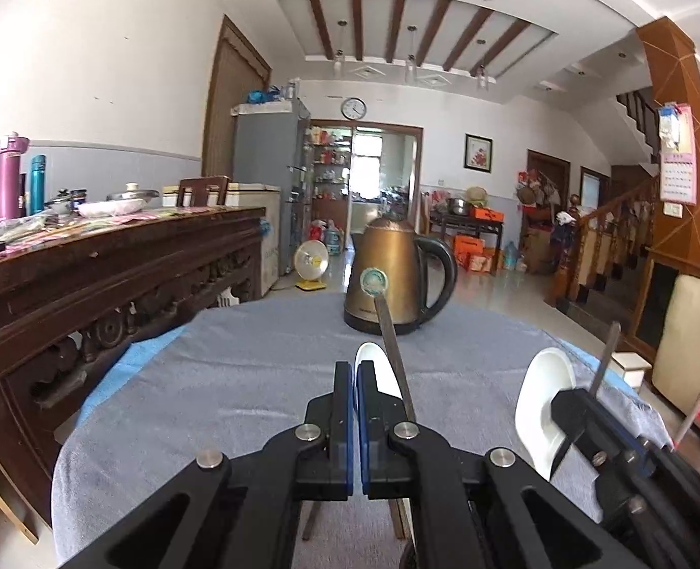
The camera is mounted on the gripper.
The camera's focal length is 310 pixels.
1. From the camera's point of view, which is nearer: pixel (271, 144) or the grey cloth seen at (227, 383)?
grey cloth seen at (227, 383)
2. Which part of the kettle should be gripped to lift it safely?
Its black handle
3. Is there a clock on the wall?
Yes, a round one
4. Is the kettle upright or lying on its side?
Upright
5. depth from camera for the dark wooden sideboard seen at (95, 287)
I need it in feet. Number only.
1.0
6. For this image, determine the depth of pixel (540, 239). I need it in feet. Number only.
13.6
